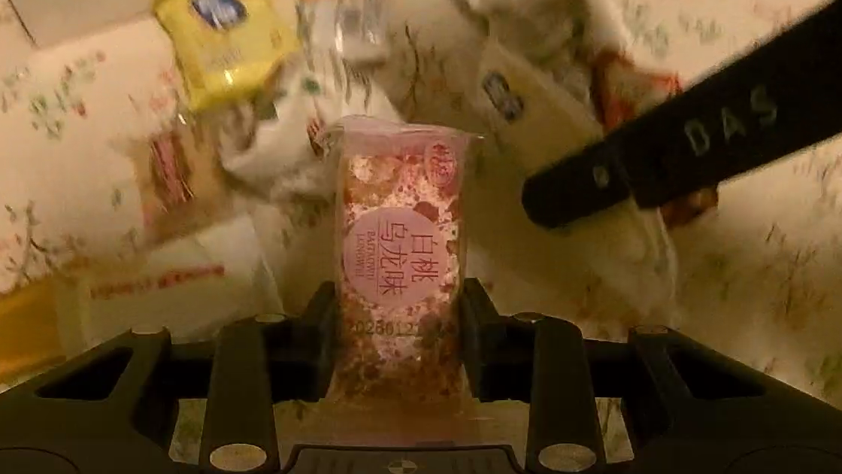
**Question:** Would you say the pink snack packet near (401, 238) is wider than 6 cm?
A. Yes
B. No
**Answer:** B.

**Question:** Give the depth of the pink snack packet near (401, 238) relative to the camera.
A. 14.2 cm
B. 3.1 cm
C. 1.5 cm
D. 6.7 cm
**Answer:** A.

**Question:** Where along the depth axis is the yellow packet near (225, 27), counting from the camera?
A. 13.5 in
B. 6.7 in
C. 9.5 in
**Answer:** C.

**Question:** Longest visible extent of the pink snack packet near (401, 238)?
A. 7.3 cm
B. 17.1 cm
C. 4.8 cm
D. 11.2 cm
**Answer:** A.

